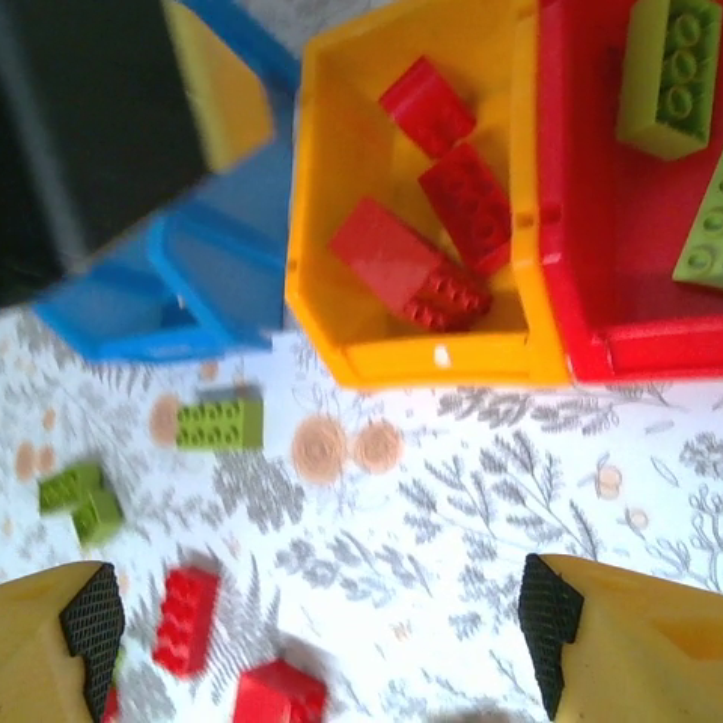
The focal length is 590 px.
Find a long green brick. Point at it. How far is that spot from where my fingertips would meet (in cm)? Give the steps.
Where the fingertips would meet: at (320, 585), depth ≈ 9.3 cm
Long green brick: at (216, 425), depth ≈ 38.7 cm
Forward = object depth − fingertip depth = 38.7 − 9.3 = 29.4 cm
Right of the fingertips ≈ -6.5 cm
Down from the fingertips ≈ 0.7 cm
Distance = √(forward² + right² + down²) = √(29.4² + (-6.5)² + 0.7²) = 30.1 cm
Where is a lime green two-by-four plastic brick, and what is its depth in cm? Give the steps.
Location: (675, 33)
Opposite edges: (624, 73), (714, 82)
Size in pixels = √((714 − 624)² + (82 − 73)²) = 90 px
True size ≈ 3.7 cm
Depth = focal length × true size ÷ size in pixels = 590 × 3.7 ÷ 90 = 24.3 cm
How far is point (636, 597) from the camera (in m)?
0.074
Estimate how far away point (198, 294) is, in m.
0.316
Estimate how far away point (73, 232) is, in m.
0.111
